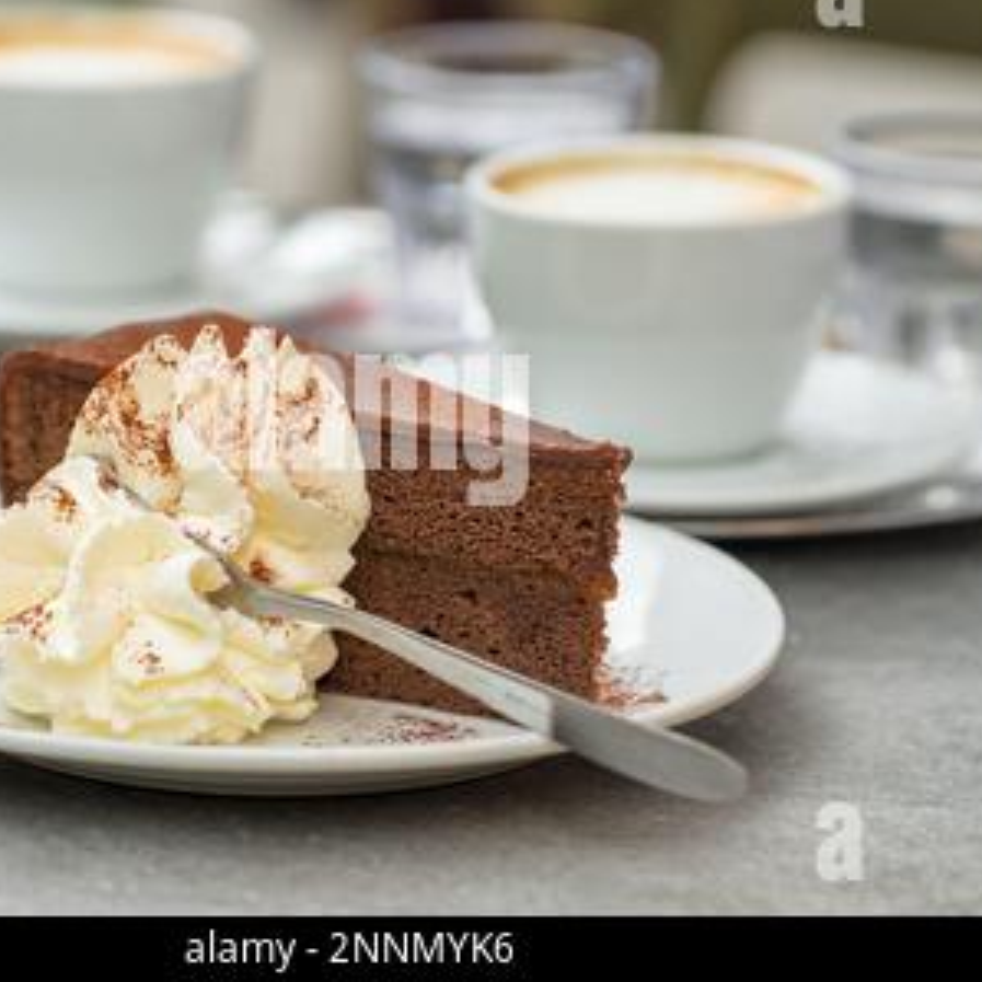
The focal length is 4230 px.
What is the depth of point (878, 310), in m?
1.063
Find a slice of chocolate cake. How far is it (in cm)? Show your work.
Pixel: (435, 513)
Edge pixels: (1, 362), (612, 592)
Span in the image = √((612 - 1)² + (592 - 362)²) = 653 px
Actual span ≈ 12.2 cm
Distance = focal length × actual span / span in the image = 4230 × 12.2 / 653 = 79.0 cm
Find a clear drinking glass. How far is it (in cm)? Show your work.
Pixel: (471, 123)
Edge pixels: (392, 310), (563, 27)
Span in the image = √((563 - 392)² + (310 - 27)²) = 331 px
Actual span ≈ 8.8 cm
Distance = focal length × actual span / span in the image = 4230 × 8.8 / 331 = 112.5 cm
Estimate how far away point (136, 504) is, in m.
0.777
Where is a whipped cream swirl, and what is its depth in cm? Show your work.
Pixel: (142, 566)
Edge pixels: (47, 720), (313, 359)
Span in the image = √((313 - 47)² + (720 - 359)²) = 448 px
Actual span ≈ 8.2 cm
Distance = focal length × actual span / span in the image = 4230 × 8.2 / 448 = 77.4 cm
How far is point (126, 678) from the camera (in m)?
0.751
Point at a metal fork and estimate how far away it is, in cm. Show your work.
Pixel: (500, 688)
Edge pixels: (119, 484), (743, 793)
Span in the image = √((743 - 119)² + (793 - 484)²) = 696 px
Actual span ≈ 12.0 cm
Distance = focal length × actual span / span in the image = 4230 × 12.0 / 696 = 72.9 cm
